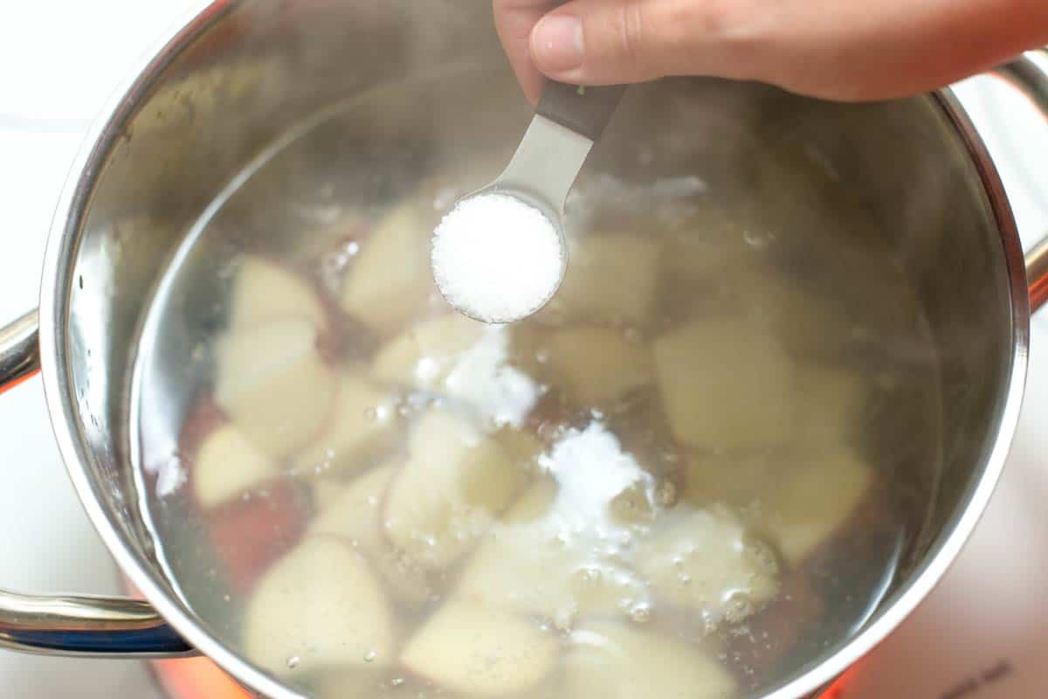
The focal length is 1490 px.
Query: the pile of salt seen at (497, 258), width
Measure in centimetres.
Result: Approximately 2.9 centimetres.
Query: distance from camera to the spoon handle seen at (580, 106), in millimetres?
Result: Approximately 329 millimetres.
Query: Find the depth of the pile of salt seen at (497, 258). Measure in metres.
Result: Approximately 0.327 metres.
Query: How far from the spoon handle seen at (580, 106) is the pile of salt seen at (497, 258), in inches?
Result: Approximately 1.5 inches.
